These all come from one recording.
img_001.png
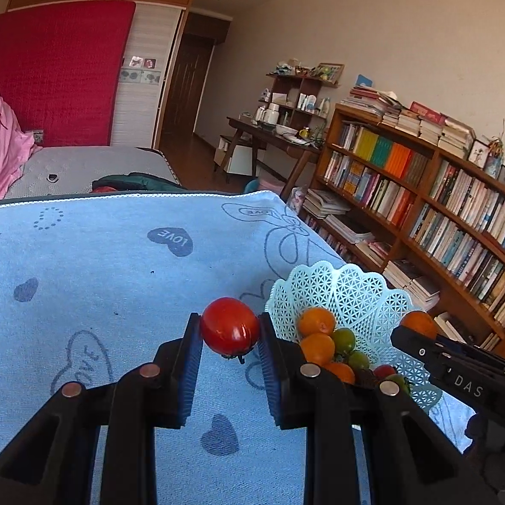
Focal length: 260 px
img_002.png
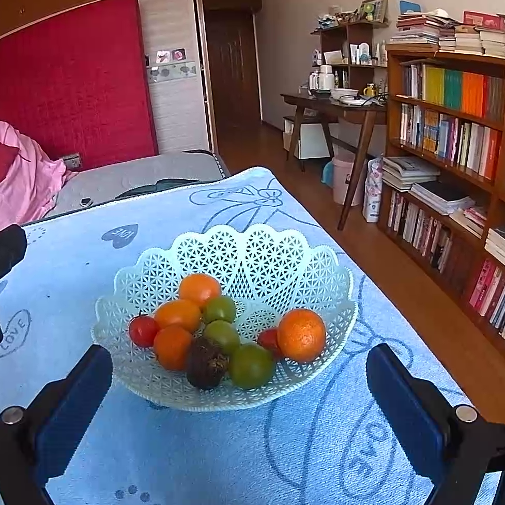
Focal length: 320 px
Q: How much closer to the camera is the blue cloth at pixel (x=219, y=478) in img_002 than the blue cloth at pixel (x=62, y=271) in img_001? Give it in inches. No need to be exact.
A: 4 in
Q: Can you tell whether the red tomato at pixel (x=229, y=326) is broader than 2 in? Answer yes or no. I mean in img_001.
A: No
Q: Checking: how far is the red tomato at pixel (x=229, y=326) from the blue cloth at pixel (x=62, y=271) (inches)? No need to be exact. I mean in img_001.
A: 10 in
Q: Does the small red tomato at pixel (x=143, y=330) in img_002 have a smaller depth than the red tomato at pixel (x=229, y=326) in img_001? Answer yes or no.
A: No
